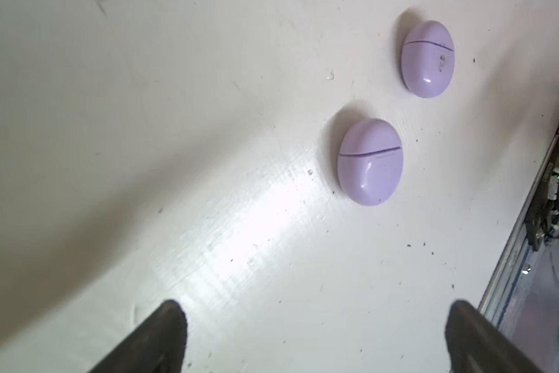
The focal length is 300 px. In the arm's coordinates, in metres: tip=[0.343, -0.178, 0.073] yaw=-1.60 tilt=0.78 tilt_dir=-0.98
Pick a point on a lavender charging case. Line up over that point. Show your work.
Lavender charging case: pixel (369, 162)
Going straight down, the gripper lands at: (235, 257)
Error right in the picture: about 0.070 m
Error up in the picture: about 0.040 m
Picture right, in the arm's axes = (cos(yaw), sin(yaw)) = (cos(-1.60), sin(-1.60)) = (-0.029, -1.000)
Picture up, in the arm's axes = (-sin(yaw), cos(yaw)) = (1.000, -0.029)
Move = error right * picture right + error up * picture up = 0.070 * (-0.029, -1.000) + 0.040 * (1.000, -0.029) = (0.038, -0.071) m
Target = tip + move = (0.343, -0.178) + (0.038, -0.071) = (0.381, -0.249) m
Distance to move = sqrt(0.038^2 + (-0.071)^2) = 0.081 m
Lined up already (within 0.02 m)? 0.081 >= 0.02, so no
